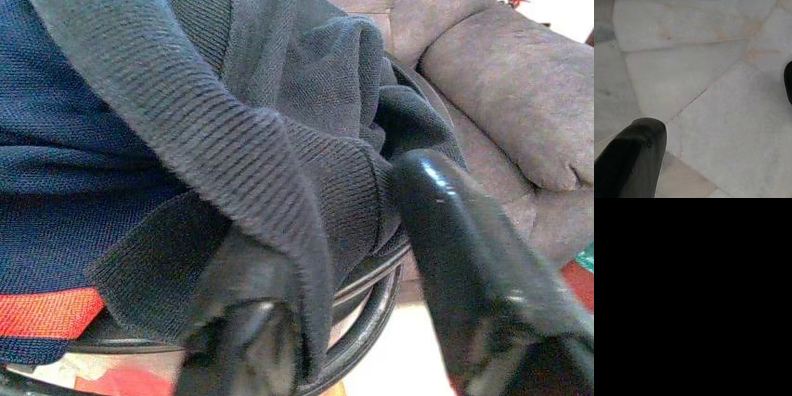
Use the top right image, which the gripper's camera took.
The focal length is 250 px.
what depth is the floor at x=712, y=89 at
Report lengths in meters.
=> 0.632 meters.
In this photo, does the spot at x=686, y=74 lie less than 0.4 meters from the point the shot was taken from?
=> No.
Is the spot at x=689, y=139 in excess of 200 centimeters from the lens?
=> No.
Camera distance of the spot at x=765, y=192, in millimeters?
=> 616 millimeters.
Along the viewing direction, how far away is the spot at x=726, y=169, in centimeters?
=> 64.0 centimeters.
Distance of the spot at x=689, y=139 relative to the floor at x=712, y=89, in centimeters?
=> 14.4 centimeters.
